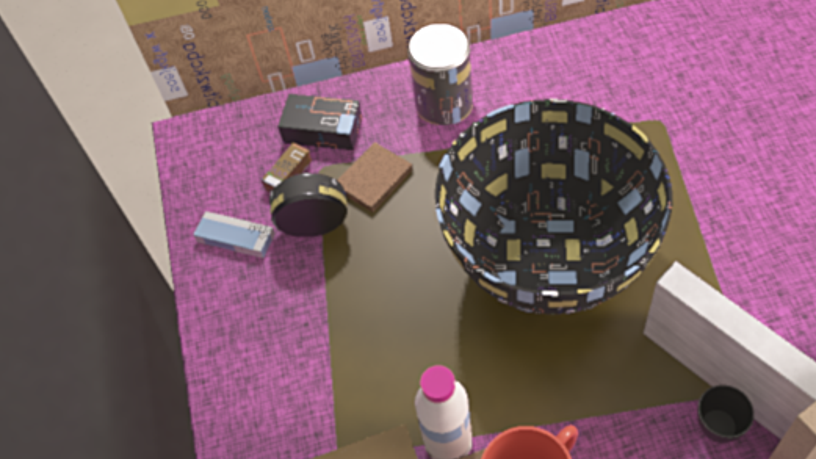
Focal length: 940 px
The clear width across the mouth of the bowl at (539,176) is 9 in.
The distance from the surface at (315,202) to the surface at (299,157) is 5 in.
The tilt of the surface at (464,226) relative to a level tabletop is 63 deg.
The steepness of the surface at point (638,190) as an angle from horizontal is 69 deg.
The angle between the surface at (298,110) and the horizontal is 0 deg.
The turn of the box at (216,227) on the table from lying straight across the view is 19 deg.
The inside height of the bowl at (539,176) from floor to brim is 5 in.
